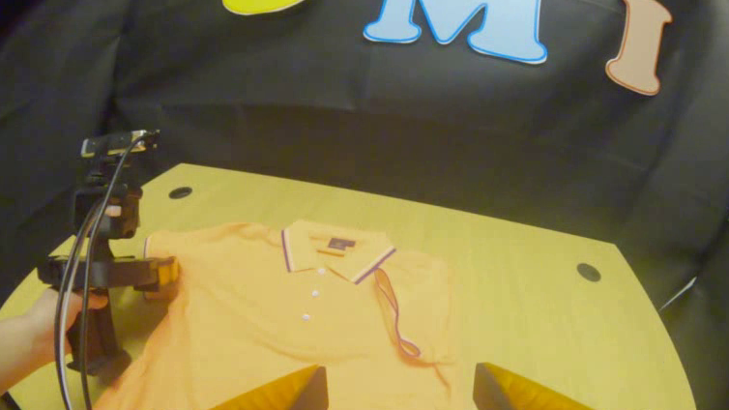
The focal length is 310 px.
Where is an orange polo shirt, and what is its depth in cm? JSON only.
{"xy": [300, 296], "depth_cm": 36.0}
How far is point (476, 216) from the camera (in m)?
0.613
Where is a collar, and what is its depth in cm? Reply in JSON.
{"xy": [308, 236], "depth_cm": 45.6}
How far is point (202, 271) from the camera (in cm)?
35.9
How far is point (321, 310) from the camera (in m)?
0.345
